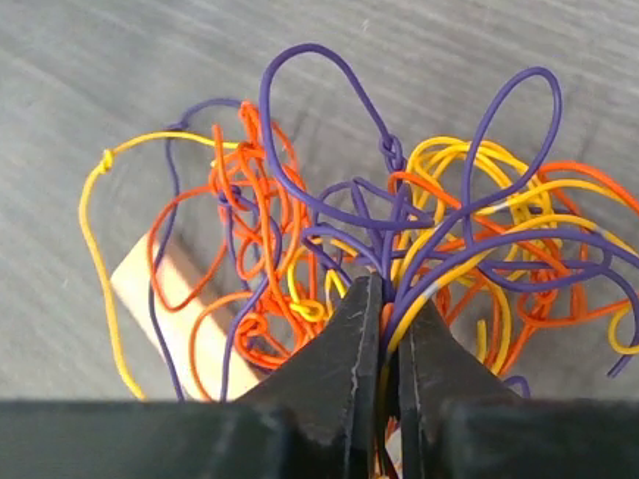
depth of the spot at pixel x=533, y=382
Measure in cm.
18.2 cm or so.
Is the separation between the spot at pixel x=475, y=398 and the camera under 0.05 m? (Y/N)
N.
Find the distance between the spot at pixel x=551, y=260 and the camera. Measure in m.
Roughly 0.161 m.
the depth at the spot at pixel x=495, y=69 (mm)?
194 mm from the camera.
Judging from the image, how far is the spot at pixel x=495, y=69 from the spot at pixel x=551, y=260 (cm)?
Approximately 6.8 cm.
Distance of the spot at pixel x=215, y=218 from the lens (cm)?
Approximately 24.4 cm.
